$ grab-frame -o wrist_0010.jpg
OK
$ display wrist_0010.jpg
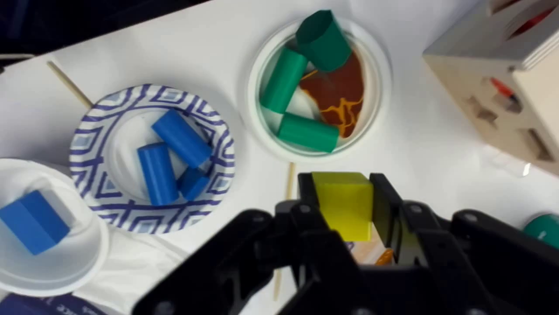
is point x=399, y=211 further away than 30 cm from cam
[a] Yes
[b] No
[b] No
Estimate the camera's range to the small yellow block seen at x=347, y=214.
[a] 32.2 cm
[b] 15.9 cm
[b] 15.9 cm
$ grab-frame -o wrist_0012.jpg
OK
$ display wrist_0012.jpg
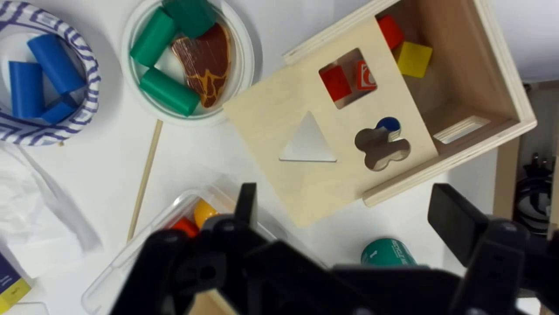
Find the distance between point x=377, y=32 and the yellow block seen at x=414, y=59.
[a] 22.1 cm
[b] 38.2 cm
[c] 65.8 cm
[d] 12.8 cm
[d] 12.8 cm
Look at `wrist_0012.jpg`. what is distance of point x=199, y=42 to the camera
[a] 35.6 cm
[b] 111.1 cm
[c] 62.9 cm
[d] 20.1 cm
[a] 35.6 cm
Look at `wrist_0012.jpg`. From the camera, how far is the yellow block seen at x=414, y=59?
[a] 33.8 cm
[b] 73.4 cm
[a] 33.8 cm
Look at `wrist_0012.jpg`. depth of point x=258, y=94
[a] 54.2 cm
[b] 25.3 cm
[b] 25.3 cm
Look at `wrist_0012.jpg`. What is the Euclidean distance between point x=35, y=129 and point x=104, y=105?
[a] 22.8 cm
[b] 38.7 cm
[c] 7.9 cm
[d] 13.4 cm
[c] 7.9 cm
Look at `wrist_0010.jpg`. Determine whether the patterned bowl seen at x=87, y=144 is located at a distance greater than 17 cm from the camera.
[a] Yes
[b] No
[a] Yes
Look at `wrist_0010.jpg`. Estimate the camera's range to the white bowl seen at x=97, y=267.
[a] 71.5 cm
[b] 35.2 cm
[b] 35.2 cm
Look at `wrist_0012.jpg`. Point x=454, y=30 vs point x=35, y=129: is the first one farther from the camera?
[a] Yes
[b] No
[b] No
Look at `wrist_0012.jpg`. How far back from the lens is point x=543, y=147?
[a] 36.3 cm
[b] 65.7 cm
[a] 36.3 cm
